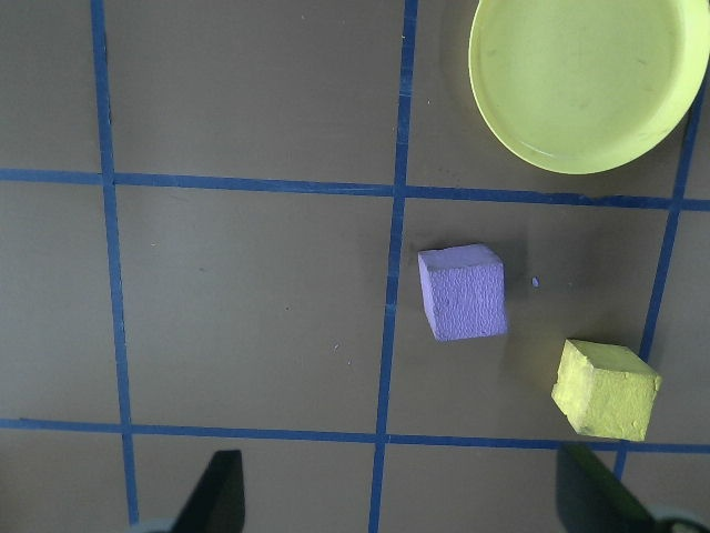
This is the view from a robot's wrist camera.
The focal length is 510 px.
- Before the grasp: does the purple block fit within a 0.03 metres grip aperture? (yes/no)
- no
